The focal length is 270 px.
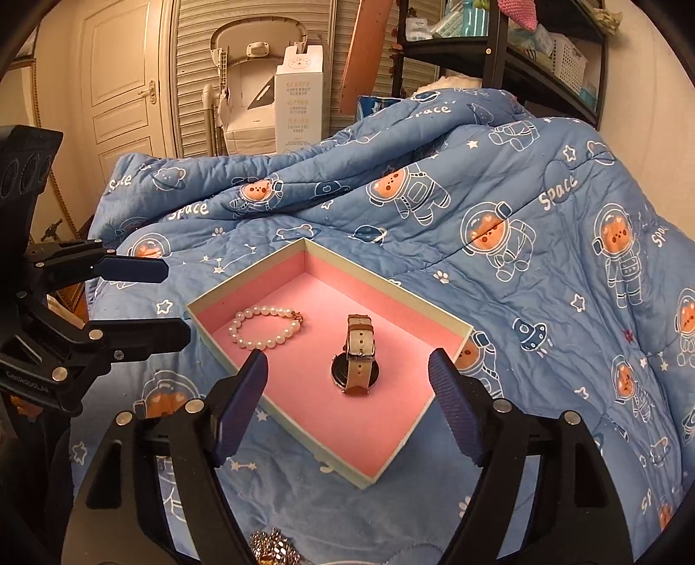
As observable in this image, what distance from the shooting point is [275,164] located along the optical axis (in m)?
0.401

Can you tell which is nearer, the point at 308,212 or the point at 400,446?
the point at 400,446

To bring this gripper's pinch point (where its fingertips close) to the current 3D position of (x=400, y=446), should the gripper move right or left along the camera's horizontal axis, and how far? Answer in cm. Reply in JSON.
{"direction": "right", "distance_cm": 3.0}

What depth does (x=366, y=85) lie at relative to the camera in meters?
0.783

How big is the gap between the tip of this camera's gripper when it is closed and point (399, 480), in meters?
0.116

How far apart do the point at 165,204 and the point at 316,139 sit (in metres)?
0.395

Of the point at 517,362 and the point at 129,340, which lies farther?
the point at 517,362

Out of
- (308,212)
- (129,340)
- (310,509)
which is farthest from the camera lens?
(308,212)

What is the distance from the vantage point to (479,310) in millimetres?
286

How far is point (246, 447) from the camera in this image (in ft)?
0.528

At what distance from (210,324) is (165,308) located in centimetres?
7.5

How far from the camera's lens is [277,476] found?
0.147 m

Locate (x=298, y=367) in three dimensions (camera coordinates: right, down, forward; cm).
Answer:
(-4.2, 7.6, 22.5)

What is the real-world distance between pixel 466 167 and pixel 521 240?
4.51 inches

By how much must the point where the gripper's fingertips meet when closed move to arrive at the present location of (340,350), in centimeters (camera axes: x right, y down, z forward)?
(-0.7, 2.8, 11.1)

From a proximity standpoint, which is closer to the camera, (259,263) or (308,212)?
(259,263)

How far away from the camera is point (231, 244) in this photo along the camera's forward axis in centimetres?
33.7

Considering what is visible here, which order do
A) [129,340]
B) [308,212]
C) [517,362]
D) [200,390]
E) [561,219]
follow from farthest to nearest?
[308,212] → [561,219] → [517,362] → [200,390] → [129,340]

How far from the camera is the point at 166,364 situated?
0.199 meters

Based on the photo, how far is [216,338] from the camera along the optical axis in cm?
23.5

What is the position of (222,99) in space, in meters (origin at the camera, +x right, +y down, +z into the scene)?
(-0.594, -0.862, 0.955)

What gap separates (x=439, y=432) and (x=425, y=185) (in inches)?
10.89

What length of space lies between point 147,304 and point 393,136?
39.7 cm

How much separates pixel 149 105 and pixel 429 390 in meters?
2.359

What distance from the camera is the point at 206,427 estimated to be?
6.5 centimetres

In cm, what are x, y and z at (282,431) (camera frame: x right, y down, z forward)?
(-4.9, 11.4, 17.6)

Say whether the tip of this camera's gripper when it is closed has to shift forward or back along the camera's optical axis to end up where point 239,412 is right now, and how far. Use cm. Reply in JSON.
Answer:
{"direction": "back", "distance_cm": 5.0}
